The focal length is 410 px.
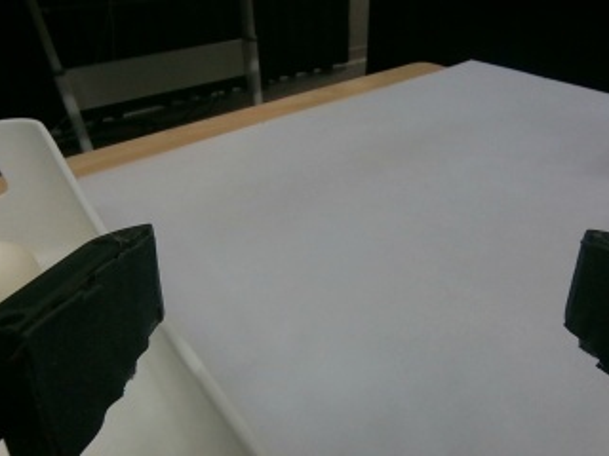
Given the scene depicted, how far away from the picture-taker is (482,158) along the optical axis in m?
0.391

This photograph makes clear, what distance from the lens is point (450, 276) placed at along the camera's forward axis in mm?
262

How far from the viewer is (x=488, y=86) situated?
0.555 meters

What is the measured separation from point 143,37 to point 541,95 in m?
1.717

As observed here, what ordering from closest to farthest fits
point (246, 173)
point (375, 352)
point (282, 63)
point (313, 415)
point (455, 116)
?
1. point (313, 415)
2. point (375, 352)
3. point (246, 173)
4. point (455, 116)
5. point (282, 63)

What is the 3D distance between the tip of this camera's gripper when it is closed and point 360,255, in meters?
0.171

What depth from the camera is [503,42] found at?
979 mm

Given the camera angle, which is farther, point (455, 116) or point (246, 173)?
point (455, 116)

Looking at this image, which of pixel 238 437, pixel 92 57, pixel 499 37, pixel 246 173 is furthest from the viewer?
pixel 92 57

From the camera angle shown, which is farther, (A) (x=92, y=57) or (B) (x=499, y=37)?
(A) (x=92, y=57)

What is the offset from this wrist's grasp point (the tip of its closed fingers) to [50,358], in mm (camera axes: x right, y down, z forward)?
(-51, 11, -54)

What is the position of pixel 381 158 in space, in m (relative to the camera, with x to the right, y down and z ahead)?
(0.075, -0.067, 0.395)

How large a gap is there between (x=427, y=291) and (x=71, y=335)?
0.221m

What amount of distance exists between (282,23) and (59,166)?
243.9cm

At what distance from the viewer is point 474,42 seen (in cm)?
105.9

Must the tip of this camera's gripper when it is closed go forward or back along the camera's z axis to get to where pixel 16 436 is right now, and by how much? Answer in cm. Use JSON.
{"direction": "back", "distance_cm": 5.5}

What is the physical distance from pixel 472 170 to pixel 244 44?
1663 mm

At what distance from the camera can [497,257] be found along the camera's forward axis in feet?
0.905

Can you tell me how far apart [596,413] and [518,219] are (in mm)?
159

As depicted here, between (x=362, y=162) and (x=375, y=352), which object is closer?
(x=375, y=352)

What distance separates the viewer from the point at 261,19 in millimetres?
2273

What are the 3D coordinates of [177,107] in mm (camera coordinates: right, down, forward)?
(-662, -635, 2203)

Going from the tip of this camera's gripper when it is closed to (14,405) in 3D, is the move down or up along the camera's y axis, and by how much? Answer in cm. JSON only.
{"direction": "down", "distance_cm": 1.6}

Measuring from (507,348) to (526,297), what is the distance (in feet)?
0.151

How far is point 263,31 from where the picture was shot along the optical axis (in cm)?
230.9

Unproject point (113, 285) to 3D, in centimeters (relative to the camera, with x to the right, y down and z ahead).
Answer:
(-3.3, 1.0, 7.3)

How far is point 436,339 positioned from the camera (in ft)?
0.734
